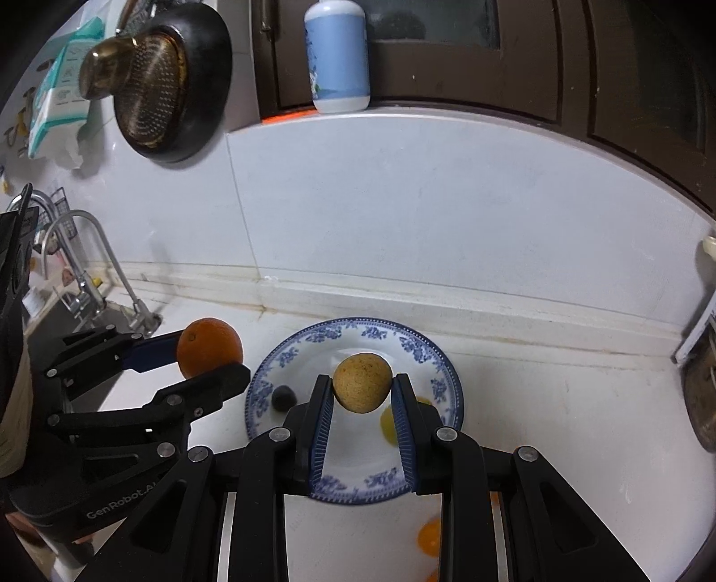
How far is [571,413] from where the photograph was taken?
0.228 metres

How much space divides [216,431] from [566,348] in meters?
0.440

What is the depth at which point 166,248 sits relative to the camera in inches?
14.93

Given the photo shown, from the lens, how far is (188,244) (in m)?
0.361

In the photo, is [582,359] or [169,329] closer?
[582,359]

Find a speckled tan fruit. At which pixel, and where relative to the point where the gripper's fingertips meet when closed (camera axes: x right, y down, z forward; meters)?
[361,381], offset (-0.001, -0.006, -0.018)

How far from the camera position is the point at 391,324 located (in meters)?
0.332

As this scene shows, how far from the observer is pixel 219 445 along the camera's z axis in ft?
0.752

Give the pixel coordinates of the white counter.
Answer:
(560, 438)

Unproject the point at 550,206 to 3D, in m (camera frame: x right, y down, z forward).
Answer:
(0.186, -0.100, 0.213)

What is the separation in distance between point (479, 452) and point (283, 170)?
0.960 ft

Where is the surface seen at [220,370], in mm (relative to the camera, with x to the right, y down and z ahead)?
(-69, 30, 119)

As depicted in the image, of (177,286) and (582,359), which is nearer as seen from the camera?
(582,359)

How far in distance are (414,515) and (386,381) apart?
158mm

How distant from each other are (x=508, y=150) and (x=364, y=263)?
0.199 metres

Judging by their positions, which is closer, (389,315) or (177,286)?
(389,315)

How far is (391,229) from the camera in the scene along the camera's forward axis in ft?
0.913

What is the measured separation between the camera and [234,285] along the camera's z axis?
37.5 centimetres

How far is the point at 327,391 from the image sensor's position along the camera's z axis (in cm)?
10.6
